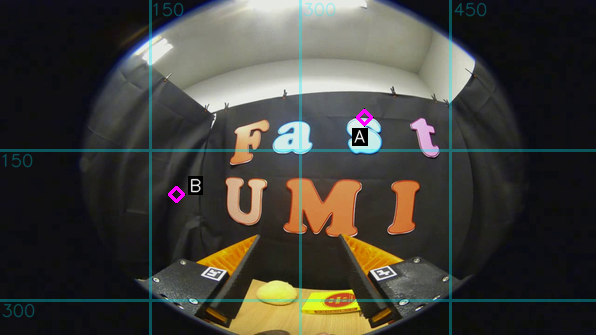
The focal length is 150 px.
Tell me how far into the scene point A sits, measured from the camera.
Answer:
About 78.3 cm from the camera.
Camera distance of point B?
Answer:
Its depth is about 83.1 cm.
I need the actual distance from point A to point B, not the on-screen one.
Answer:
Around 139.8 cm, point to point.
